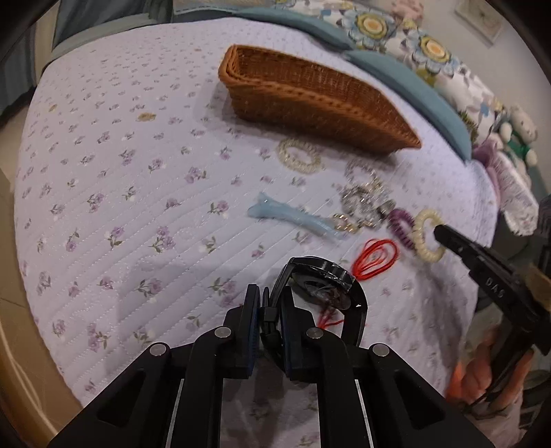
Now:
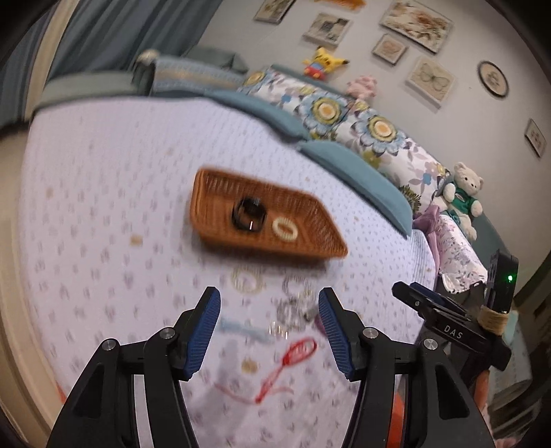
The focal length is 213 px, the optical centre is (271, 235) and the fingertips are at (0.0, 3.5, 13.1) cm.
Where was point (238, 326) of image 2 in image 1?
[286, 212]
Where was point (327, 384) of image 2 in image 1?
[407, 315]
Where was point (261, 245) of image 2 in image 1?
[320, 105]
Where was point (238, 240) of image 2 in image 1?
[288, 94]
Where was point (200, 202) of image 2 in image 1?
[233, 64]
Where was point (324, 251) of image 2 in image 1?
[396, 134]
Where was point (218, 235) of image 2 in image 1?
[259, 87]
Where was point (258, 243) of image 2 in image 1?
[314, 102]
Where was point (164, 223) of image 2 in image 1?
[186, 100]
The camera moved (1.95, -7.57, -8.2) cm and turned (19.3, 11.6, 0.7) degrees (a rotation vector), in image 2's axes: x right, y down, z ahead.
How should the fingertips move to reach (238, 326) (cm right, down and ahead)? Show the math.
In image 1: (286, 212)
Lens distortion: too large to triangulate
Estimated depth ≈ 25.1 cm
Right of the camera ≈ -4.2 cm
Down from the camera ≈ 11.6 cm
From the fingertips = (right, down, depth) - fingertips = (-4.2, 11.6, 25.1) - (0.0, 3.5, 13.1) = (-4.2, 8.1, 12.0) cm
Between the fingers? no
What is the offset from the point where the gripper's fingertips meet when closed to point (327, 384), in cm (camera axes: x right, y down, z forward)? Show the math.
In image 1: (407, 315)
Lens distortion: too large to triangulate
Estimated depth ≈ 22.5 cm
Right of the camera ≈ 7.4 cm
Down from the camera ≈ 19.7 cm
From the fingertips = (right, down, depth) - fingertips = (7.4, 19.7, 22.5) - (0.0, 3.5, 13.1) = (7.4, 16.2, 9.4) cm
Between the fingers? no
